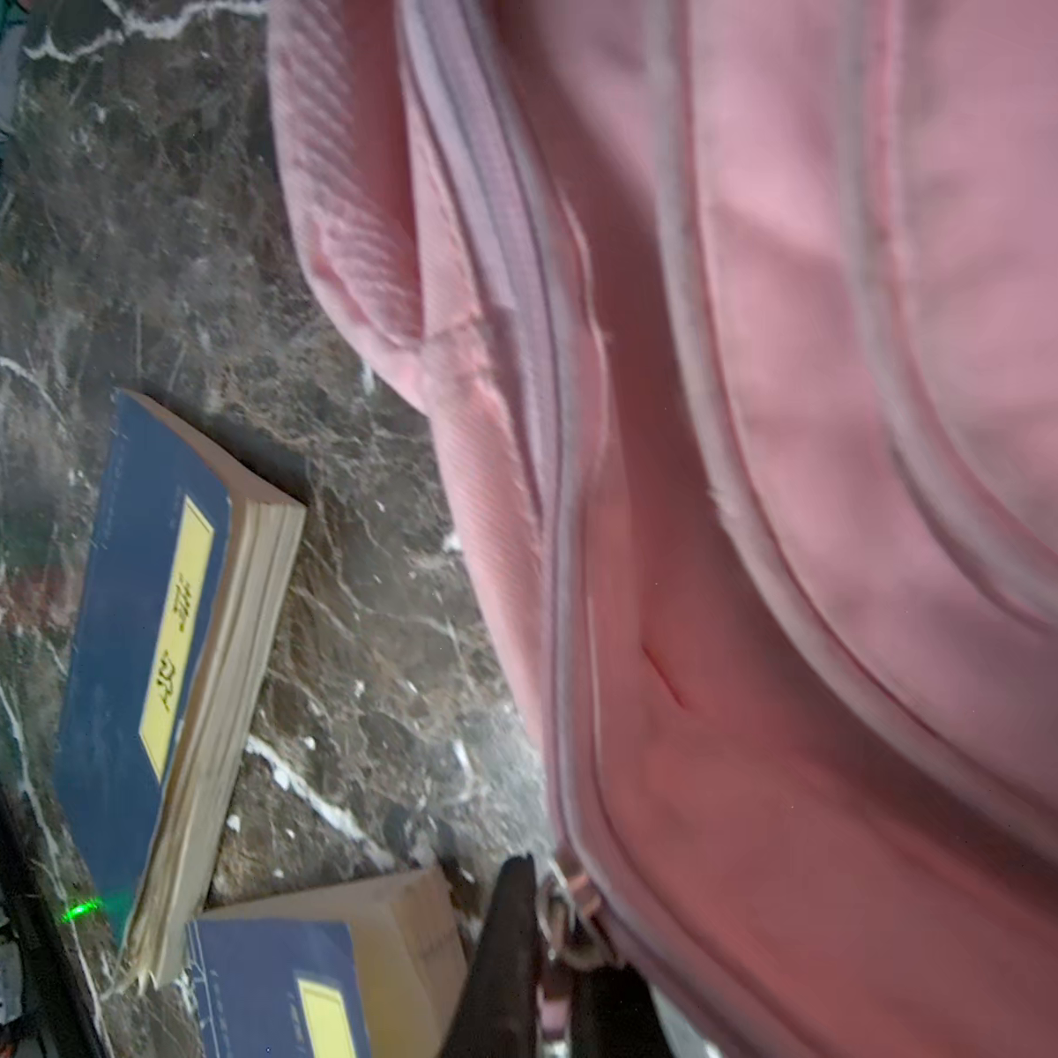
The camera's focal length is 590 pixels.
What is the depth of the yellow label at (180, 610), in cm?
21.0
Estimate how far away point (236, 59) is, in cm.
22.2
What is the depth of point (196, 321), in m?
0.237
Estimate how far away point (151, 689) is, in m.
0.224
